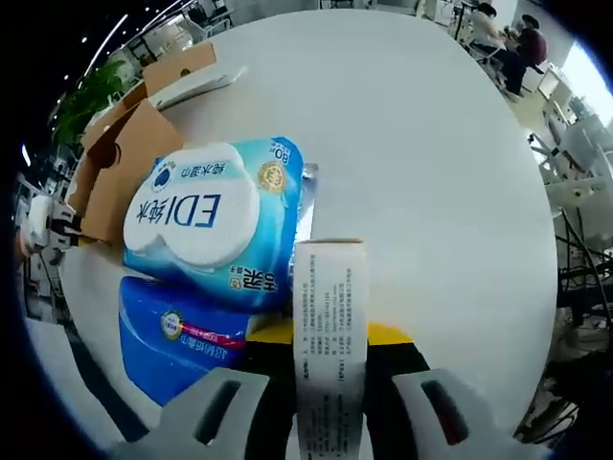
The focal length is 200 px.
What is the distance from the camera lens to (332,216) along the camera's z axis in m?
0.15

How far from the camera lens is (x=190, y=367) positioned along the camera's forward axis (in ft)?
0.23

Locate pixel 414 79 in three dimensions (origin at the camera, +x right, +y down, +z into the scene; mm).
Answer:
(128, -209, 187)

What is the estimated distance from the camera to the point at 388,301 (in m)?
0.13

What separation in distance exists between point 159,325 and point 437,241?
19.5 centimetres

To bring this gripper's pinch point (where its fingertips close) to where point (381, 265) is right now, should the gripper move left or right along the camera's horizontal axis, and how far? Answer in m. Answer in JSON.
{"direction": "right", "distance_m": 0.032}

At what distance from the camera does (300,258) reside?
73mm

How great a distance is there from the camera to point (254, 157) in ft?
0.34

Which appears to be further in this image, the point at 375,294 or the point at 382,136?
the point at 382,136

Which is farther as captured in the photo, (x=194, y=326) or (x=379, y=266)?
(x=379, y=266)

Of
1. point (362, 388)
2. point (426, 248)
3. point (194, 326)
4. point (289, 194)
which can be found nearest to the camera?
point (362, 388)

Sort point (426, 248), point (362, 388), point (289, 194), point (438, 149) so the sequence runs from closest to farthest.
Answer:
1. point (362, 388)
2. point (289, 194)
3. point (426, 248)
4. point (438, 149)

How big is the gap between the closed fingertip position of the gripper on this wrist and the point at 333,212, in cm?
7.5

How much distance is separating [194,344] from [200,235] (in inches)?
2.20

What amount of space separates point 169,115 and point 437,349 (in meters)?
0.49

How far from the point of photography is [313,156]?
0.17 m

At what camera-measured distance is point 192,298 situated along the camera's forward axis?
0.316ft

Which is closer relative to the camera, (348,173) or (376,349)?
(376,349)

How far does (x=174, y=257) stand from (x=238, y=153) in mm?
68

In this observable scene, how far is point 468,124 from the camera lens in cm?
15.8

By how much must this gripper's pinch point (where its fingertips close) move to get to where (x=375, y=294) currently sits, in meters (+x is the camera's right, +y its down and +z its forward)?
(0.028, -0.015, 0.002)

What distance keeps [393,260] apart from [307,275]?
0.276 ft

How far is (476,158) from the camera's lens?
146 millimetres

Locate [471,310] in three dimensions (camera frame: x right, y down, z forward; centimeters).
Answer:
(11.7, 5.7, 11.4)

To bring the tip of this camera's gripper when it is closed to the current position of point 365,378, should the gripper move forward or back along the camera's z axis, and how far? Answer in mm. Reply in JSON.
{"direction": "back", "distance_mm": 66}

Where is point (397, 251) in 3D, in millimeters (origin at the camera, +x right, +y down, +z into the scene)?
(55, 12, 135)

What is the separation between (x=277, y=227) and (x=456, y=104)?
0.26 m
